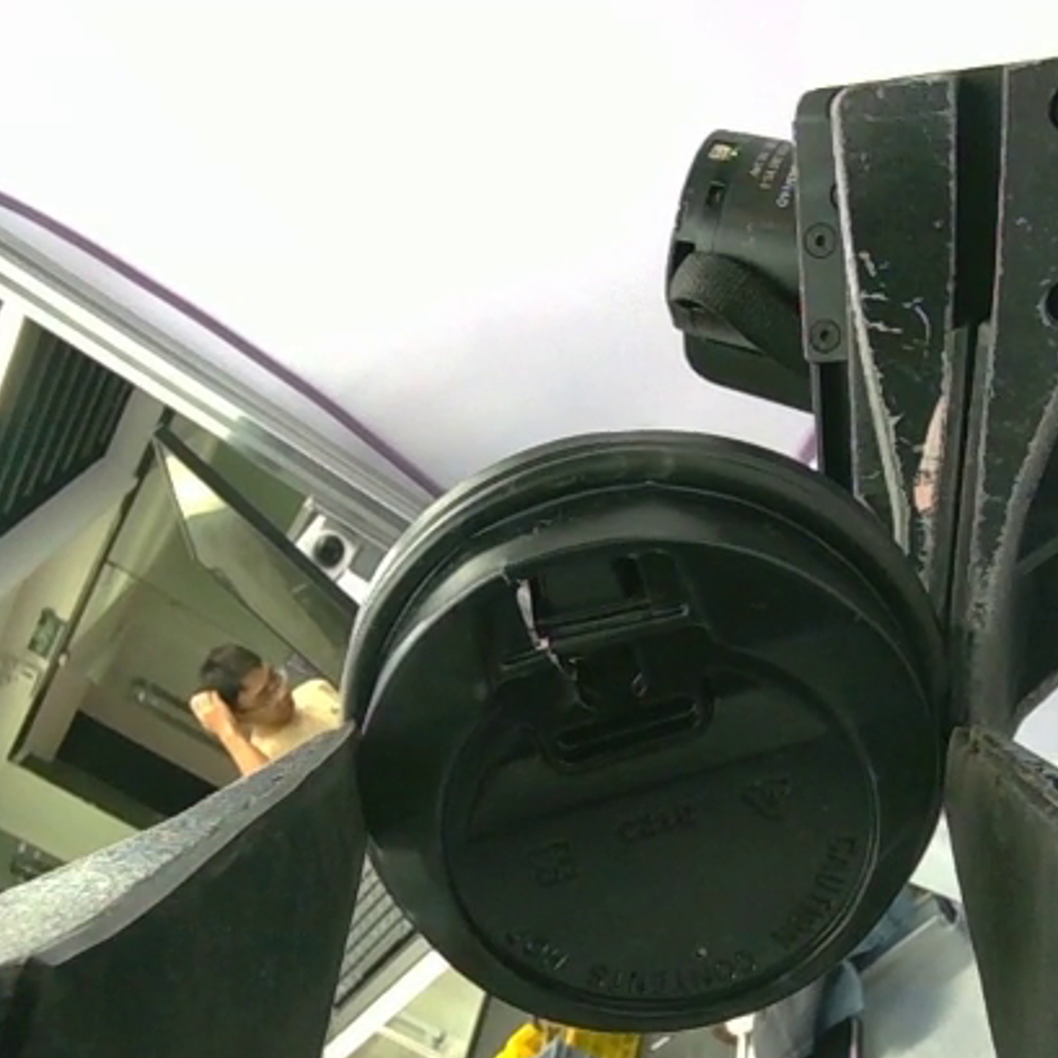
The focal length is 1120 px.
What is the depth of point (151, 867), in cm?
9.5
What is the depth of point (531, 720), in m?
0.143
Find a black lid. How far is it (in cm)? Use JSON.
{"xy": [645, 679], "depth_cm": 14.2}
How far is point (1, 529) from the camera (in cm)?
472.6
